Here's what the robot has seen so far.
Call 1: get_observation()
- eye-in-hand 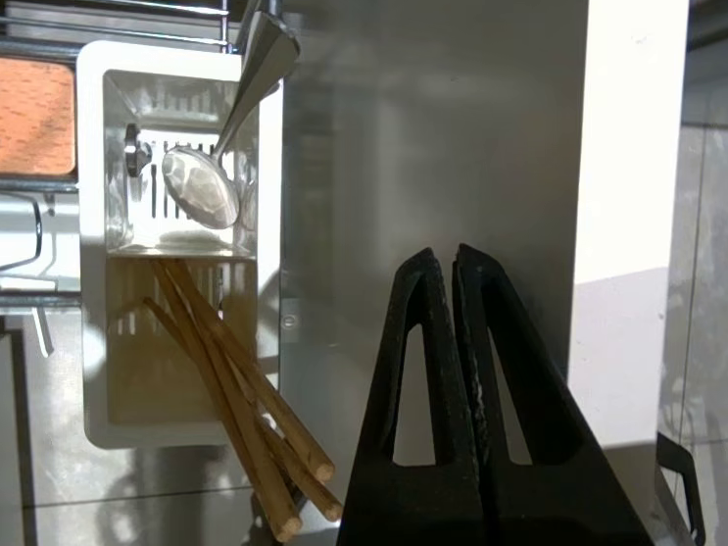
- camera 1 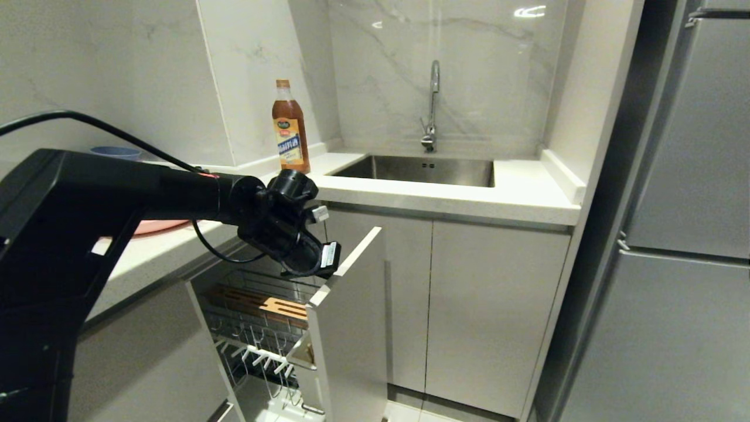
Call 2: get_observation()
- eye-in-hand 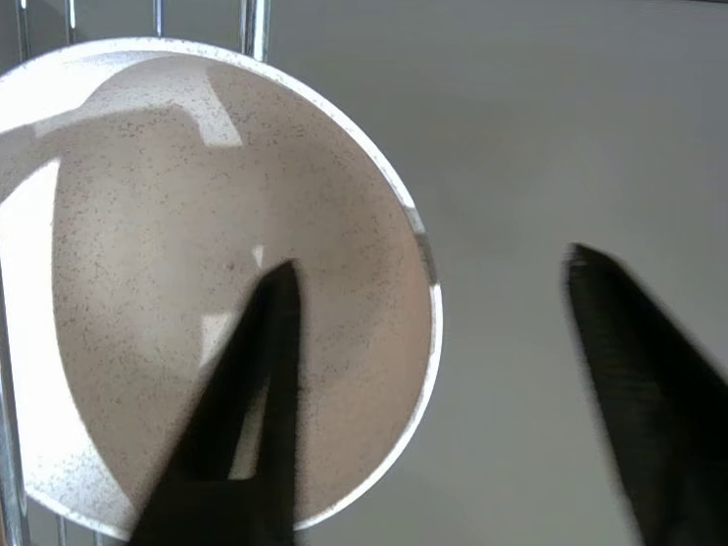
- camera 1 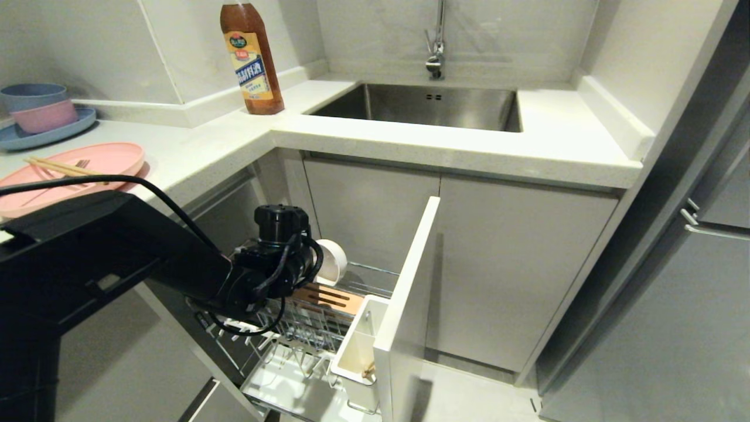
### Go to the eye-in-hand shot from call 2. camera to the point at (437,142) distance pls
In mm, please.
Roughly 260 millimetres from the viewpoint.

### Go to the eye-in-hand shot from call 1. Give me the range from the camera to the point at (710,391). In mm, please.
Looks like 1085 millimetres.

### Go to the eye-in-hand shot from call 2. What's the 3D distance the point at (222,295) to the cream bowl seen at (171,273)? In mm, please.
About 15 millimetres apart.

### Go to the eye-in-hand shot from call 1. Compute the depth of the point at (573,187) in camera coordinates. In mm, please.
Maybe 109 millimetres.

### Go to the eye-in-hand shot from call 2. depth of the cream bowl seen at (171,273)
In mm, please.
Close to 183 millimetres.

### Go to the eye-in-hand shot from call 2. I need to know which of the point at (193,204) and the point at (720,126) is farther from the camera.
Probably the point at (720,126).

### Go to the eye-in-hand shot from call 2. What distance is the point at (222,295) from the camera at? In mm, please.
Estimated at 185 millimetres.

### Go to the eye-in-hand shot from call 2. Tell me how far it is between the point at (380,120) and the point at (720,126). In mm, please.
I'd say 128 millimetres.

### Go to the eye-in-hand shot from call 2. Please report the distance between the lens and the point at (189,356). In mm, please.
Around 186 millimetres.

